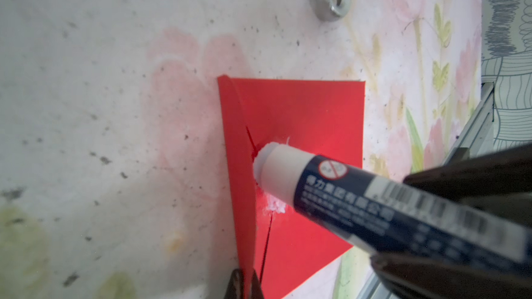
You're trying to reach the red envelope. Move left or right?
Right.
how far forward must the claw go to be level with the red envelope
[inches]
2.0 inches.
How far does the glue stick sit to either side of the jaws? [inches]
Right 1.7 inches.
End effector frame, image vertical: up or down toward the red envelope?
Up.
